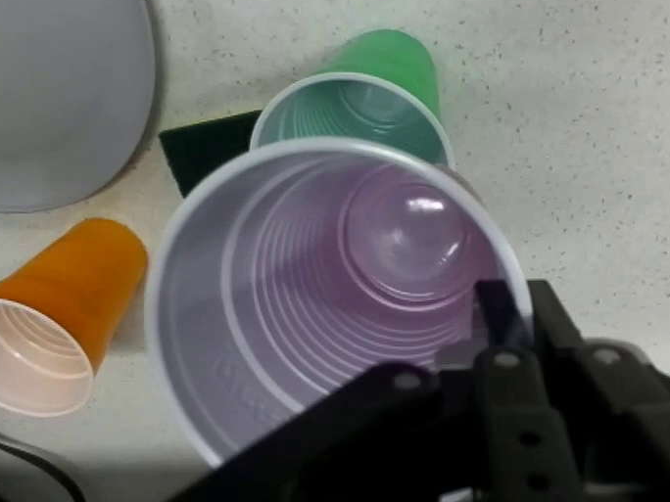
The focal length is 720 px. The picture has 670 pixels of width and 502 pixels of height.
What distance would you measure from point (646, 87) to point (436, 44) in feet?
0.394

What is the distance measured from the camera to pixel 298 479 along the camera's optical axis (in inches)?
3.84

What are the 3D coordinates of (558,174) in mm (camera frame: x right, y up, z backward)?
(137, 47, -431)

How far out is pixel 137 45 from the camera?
433 millimetres

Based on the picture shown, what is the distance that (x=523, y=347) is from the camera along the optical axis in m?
0.133

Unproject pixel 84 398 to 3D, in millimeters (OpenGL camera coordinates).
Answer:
(-151, -90, -447)

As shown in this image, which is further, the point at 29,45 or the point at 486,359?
the point at 29,45

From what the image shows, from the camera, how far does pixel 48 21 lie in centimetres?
44.0

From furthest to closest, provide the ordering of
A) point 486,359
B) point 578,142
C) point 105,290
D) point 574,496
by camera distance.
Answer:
point 105,290 > point 578,142 > point 486,359 > point 574,496

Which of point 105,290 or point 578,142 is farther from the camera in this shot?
point 105,290

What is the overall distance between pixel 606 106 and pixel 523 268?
0.392 feet

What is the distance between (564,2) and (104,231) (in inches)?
12.91

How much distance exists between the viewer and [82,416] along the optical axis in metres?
0.640

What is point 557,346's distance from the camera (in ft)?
0.438

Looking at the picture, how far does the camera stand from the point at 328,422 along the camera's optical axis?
11.0 cm

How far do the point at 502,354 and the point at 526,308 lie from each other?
0.024 m

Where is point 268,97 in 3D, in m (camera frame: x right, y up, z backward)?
(-0.040, 0.094, -0.442)

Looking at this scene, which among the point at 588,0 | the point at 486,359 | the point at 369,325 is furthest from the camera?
the point at 588,0

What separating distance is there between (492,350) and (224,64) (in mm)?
346

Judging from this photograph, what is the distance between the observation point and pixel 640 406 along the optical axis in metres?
0.103

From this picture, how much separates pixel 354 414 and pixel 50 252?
403 millimetres

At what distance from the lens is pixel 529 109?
0.413 meters

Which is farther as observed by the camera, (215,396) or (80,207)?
(80,207)
